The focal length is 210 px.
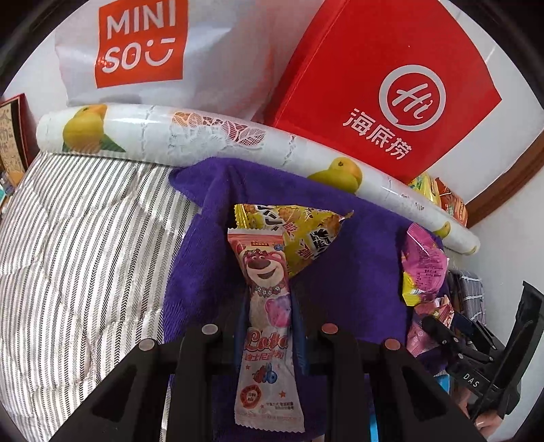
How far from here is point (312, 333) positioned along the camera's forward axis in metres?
0.07

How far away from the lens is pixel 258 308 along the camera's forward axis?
10.1cm

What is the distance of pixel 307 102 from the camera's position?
0.17 m

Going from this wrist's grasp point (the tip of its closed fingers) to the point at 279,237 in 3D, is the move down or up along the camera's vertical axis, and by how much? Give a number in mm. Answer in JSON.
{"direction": "up", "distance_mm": 34}

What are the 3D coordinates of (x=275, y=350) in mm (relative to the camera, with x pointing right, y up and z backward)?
(4, -55, -90)

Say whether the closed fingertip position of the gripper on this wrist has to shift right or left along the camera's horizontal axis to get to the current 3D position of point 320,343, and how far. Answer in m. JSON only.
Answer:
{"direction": "right", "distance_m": 0.020}

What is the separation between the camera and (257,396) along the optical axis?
77 mm

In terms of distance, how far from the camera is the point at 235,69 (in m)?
0.13

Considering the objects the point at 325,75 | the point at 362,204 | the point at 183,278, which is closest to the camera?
the point at 183,278

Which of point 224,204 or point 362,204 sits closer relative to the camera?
point 224,204

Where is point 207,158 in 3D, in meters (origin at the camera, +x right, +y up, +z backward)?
(-0.049, 0.062, -0.155)

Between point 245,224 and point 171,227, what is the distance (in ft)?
0.20

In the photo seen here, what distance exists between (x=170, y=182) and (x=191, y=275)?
4.05 inches

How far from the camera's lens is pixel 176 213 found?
163 millimetres

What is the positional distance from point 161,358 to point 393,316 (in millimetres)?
233

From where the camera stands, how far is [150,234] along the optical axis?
148 millimetres

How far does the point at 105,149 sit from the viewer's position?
13.3cm

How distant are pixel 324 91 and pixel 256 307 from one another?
0.19 metres

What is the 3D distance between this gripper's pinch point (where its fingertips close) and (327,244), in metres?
0.05

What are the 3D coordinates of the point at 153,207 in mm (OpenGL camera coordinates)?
(-98, 24, -158)

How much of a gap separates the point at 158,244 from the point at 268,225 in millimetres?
88

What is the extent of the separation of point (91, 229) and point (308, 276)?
0.633 feet

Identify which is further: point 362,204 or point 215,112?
point 362,204

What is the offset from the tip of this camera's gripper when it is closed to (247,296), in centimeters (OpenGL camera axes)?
(-1.0, 0.4, 2.9)

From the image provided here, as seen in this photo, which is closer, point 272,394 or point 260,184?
point 272,394

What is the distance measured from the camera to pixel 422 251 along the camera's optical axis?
0.20 meters

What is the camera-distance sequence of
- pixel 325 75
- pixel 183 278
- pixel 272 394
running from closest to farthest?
pixel 272 394
pixel 183 278
pixel 325 75
